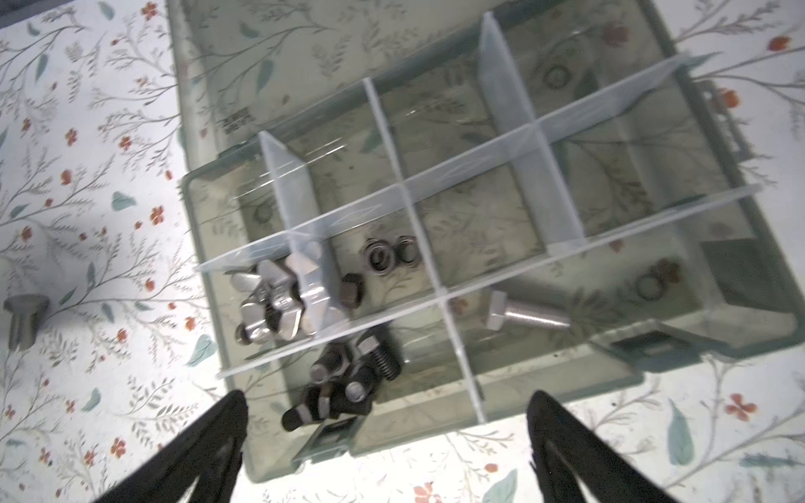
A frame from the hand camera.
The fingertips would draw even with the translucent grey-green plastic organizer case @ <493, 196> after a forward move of 0.130m.
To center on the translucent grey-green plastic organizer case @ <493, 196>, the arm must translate right.
